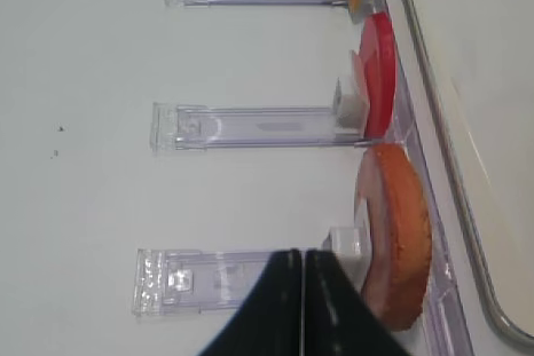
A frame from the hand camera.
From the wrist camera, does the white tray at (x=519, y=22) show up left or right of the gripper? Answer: Relative to the gripper, the white tray at (x=519, y=22) is on the right.
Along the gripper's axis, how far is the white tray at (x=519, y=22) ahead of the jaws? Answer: Moving straight along its axis, the tool tip reaches the level of the white tray at (x=519, y=22) after 367 millimetres.
